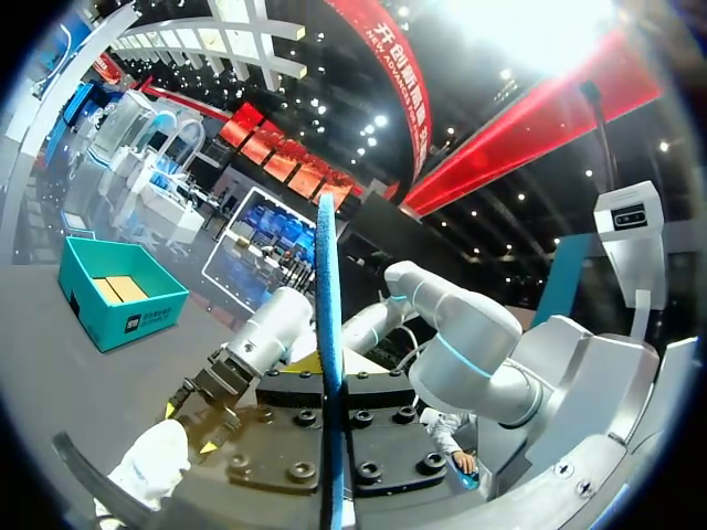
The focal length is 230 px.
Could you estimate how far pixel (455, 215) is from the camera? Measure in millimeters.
Roughly 5737 mm from the viewpoint.
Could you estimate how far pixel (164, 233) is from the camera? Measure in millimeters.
Roughly 3322 mm from the viewpoint.
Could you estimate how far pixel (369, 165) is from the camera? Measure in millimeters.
Roughly 5975 mm from the viewpoint.
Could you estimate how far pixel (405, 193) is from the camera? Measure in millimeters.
Roughly 5539 mm from the viewpoint.
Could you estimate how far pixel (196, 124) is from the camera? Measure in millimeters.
Roughly 3886 mm from the viewpoint.
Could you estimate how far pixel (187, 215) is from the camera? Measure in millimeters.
Roughly 4103 mm from the viewpoint.
